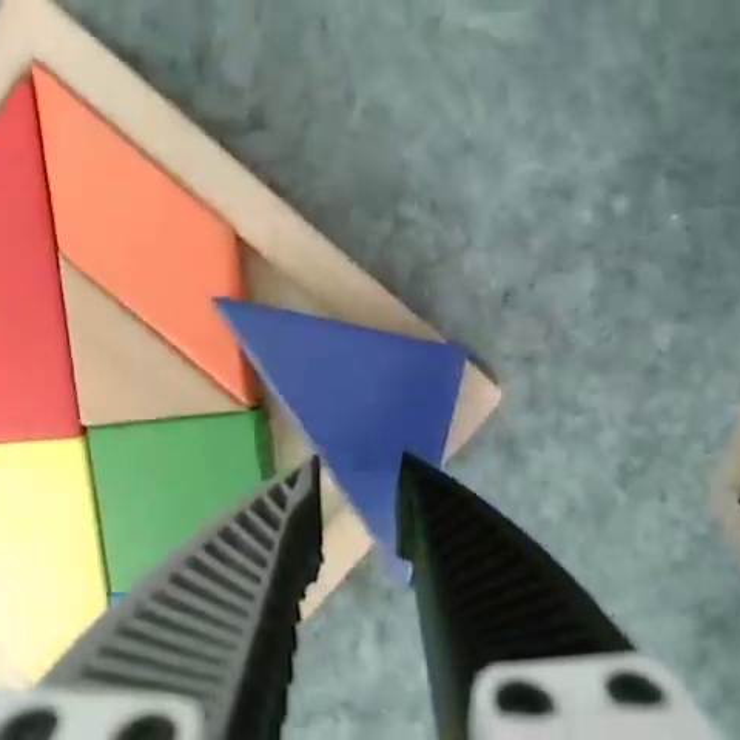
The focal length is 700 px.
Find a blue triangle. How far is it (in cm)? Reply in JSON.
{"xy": [369, 393], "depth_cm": 12.6}
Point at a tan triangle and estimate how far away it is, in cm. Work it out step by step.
Pixel: (133, 378)
Endpoints: (80, 417), (152, 330)
Apparent span = sqrt((152 - 80)^2 + (417 - 330)^2) = 113 px
Real span: about 2.2 cm
Distance from the camera = focal length * real span / apparent span = 700 * 2.2 / 113 = 13.6 cm
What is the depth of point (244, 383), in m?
0.129
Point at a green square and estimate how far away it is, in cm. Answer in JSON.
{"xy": [167, 474], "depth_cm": 13.3}
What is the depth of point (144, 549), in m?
0.137
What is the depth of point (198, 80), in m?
0.121
